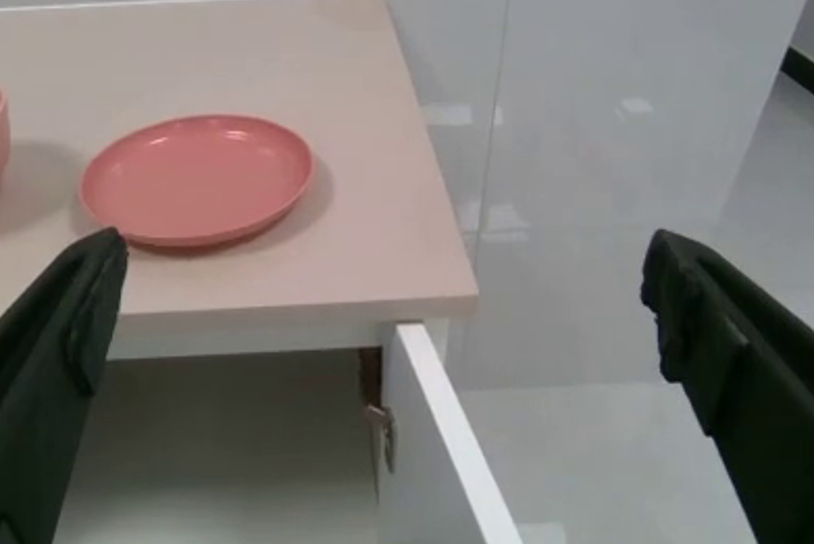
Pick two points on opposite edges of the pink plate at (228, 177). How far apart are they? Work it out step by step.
Real size ≈ 16.5 cm
Edge pixels: (80, 194), (313, 168)
Apparent size = sqrt((313 - 80)^2 + (194 - 168)^2) = 234 px
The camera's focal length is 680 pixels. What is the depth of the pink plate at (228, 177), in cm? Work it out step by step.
Depth = focal length * real size / apparent size = 680 * 16.5 / 234 = 47.9 cm
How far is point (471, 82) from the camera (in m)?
0.954
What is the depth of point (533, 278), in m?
1.185
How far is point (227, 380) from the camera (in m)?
0.799
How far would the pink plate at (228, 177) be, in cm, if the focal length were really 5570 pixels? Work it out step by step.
Depth = focal length * real size / apparent size = 5570 * 16.5 / 234 = 392.8 cm
